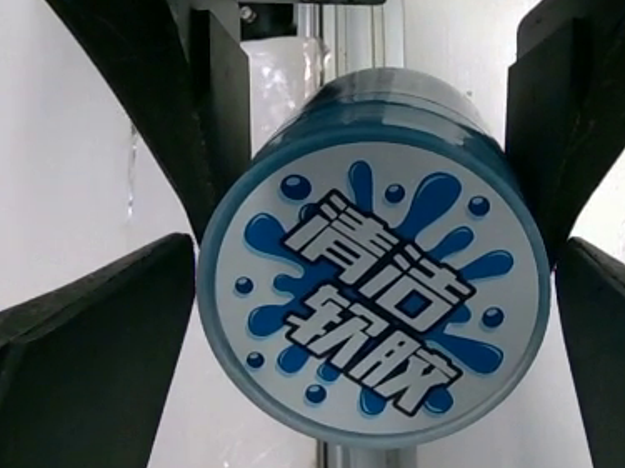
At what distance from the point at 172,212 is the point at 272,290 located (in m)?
0.393

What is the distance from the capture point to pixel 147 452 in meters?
0.132

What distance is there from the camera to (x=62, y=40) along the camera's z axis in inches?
22.33

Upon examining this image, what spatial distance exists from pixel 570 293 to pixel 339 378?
0.050 m

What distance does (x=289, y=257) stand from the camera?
122mm

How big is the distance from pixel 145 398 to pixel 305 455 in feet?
1.080

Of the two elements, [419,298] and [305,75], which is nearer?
[419,298]

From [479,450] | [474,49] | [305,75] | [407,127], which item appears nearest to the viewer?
[407,127]

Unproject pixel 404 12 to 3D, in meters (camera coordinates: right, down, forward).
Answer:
(0.067, -0.164, 0.467)

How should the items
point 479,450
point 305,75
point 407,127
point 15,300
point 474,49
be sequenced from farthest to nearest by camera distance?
1. point 15,300
2. point 305,75
3. point 474,49
4. point 479,450
5. point 407,127

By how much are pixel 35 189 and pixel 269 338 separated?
0.477m

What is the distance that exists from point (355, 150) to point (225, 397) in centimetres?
37.9

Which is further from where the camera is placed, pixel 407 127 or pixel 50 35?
pixel 50 35

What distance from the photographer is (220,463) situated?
46.0 cm

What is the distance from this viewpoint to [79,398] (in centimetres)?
10.6

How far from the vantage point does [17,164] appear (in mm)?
562

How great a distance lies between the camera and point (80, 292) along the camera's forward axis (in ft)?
0.377

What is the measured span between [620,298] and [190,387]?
407 millimetres

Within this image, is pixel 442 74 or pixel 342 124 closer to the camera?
pixel 342 124

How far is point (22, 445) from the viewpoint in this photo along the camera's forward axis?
9.2 cm

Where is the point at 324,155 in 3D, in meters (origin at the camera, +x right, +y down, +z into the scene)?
(0.002, -0.014, 0.114)

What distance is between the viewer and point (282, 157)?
115mm

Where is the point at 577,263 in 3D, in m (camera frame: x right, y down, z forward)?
(0.053, 0.006, 0.127)
